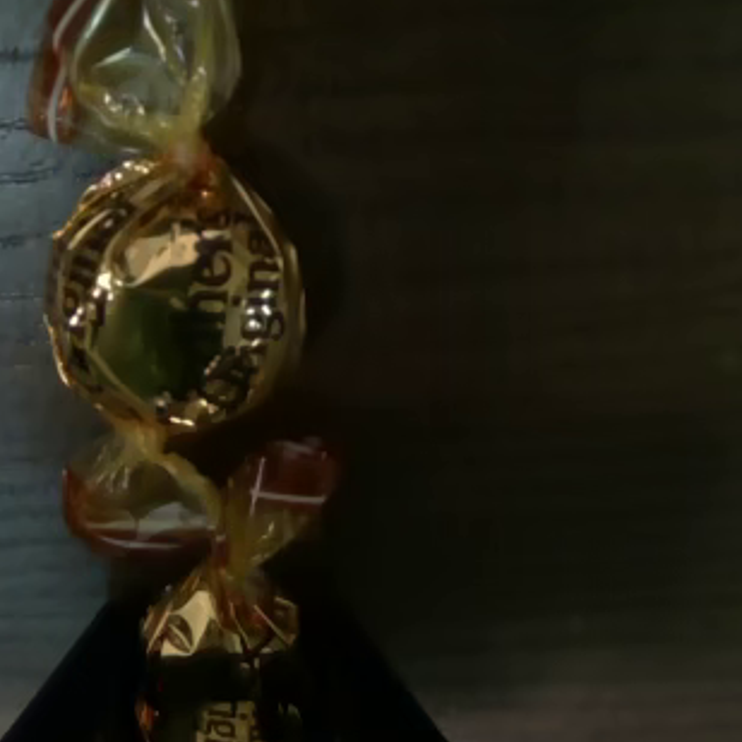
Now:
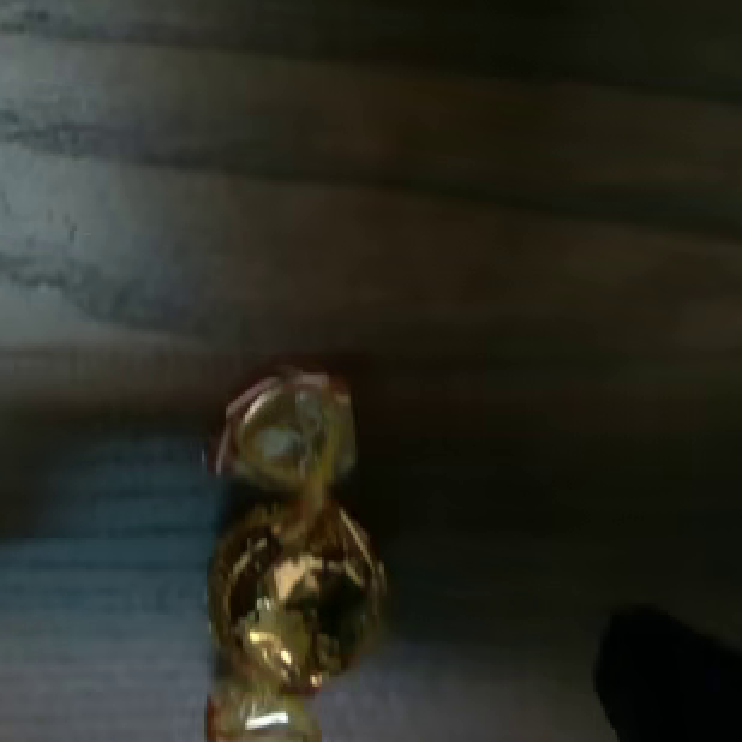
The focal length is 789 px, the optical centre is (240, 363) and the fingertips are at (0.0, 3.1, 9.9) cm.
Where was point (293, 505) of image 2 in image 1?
[157, 159]
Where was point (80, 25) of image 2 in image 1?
out of view
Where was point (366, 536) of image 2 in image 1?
[267, 210]
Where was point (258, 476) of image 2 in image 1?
[107, 131]
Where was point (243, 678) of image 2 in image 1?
[113, 433]
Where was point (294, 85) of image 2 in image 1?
out of view
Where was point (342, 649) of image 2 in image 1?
[242, 373]
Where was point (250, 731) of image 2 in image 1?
[127, 511]
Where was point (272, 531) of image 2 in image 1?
[123, 195]
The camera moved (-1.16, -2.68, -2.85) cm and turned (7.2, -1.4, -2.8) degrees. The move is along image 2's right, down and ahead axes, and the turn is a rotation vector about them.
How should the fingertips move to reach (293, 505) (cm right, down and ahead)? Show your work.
In image 1: (157, 159)
Lens distortion: small
Corrected for the turn = (157, 159) rotated by (-7.2, 1.4, 2.8) degrees = (186, 259)
Disparity in y = 259 - 505 = -246 px
Pixels from centre = 259 - 363 = -104 px
Depth = (focal length * move down - pixels from centre * move ahead) / disparity = (789 * (-2.68) - (-104) * (-2.85)) / (-246) = (-2114.52 - 296.4) / (-246) = -2410.92 / (-246) = 9.8 cm
Right of the camera = (x - centre x) * depth / focal length = (293 - 240) * 9.8 / 789 = 0.7 cm
Down from the camera = (y - centre y) * depth / focal length = (505 - 363) * 9.8 / 789 = 1.8 cm
Offset = (right, down, depth) - fingertips = (0.7, 1.8, 9.8) - (0.0, 3.1, 9.9) = (0.7, -1.3, -0.1) cm
Would the fingertips close on that exact spot? maybe
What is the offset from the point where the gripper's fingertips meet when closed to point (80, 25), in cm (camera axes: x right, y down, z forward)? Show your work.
In image 1: out of view, so can't triangulate
Depth ≈ 8.8 cm
Right of the camera = (x - centre x) * depth / focal length = (80 - 240) * 8.8 / 789 = -1.8 cm
Down from the camera = (y - centre y) * depth / focal length = (25 - 363) * 8.8 / 789 = -3.8 cm
Offset = (right, down, depth) - fingertips = (-1.8, -3.8, 8.8) - (0.0, 3.1, 9.9) = (-1.8, -6.9, -1.1) cm
Would the fingertips close on that exact spot? no
